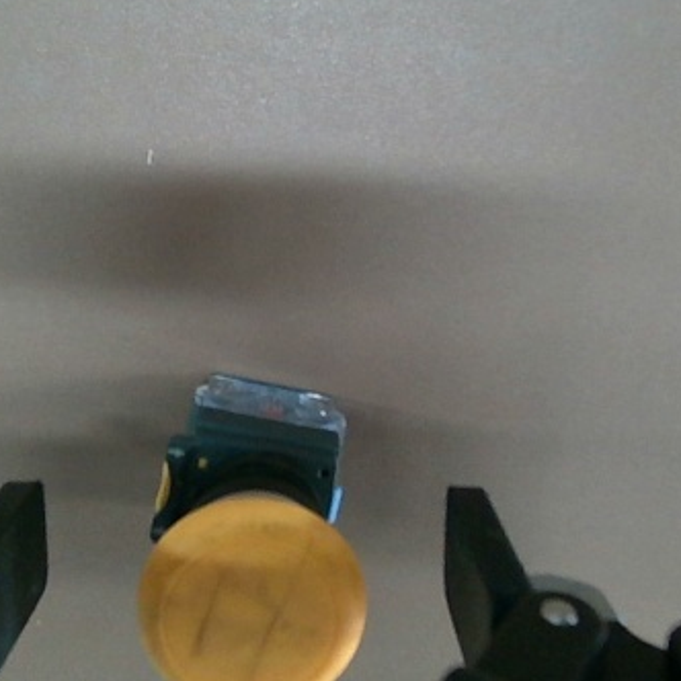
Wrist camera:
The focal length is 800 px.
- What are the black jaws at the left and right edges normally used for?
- Gripping and holding objects
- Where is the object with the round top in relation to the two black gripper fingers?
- It is between the two black gripper fingers.
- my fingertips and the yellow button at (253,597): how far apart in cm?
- 3.4 cm
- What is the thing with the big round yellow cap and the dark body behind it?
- A push-button switch
